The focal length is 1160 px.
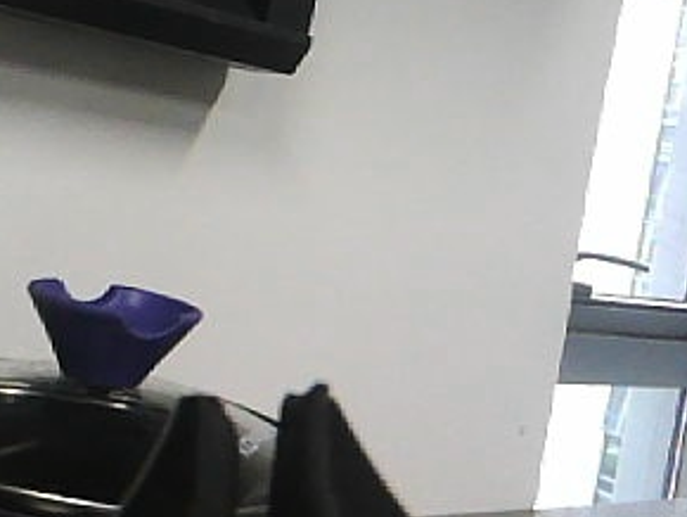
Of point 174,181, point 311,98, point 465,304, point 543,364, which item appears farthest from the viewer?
point 543,364

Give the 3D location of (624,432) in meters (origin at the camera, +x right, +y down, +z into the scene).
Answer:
(0.444, 0.273, 1.943)

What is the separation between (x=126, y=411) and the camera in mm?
382

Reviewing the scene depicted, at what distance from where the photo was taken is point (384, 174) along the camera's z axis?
835 mm

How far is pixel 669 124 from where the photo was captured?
189.8cm

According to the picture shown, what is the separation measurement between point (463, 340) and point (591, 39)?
266 mm

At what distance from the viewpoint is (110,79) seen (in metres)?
0.68

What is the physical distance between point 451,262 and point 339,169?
138mm

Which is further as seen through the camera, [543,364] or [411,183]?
[543,364]

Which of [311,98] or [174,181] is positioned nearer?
[174,181]

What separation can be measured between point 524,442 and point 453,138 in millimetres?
274

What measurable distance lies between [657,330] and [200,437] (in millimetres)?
1710

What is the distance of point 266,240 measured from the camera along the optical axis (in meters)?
0.78

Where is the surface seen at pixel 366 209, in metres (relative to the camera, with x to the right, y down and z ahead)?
(0.016, -0.034, 0.830)

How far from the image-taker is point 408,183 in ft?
2.80

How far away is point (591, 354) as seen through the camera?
1.64m

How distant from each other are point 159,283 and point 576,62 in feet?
1.36

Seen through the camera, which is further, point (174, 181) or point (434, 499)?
point (434, 499)

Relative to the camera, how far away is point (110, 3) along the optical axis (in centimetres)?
59.0

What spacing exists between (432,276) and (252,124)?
21.0 cm

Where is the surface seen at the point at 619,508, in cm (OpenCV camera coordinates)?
(23.5, 21.2, 105.3)

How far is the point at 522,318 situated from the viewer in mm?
963

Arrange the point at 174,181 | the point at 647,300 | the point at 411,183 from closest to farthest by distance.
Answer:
the point at 174,181 → the point at 411,183 → the point at 647,300
